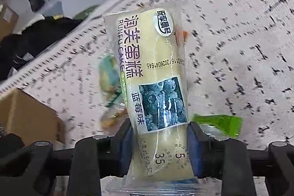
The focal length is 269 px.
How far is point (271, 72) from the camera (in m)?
0.25
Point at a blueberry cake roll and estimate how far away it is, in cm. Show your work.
Location: (150, 83)
Opposite edges: (141, 10), (167, 183)
Span in pixels = sqrt((167 - 141)^2 + (183 - 10)^2) = 175 px
True span: about 8.8 cm
Distance from the camera = focal length * true span / span in pixels = 269 * 8.8 / 175 = 13.5 cm
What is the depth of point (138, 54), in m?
0.13
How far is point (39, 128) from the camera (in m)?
0.31
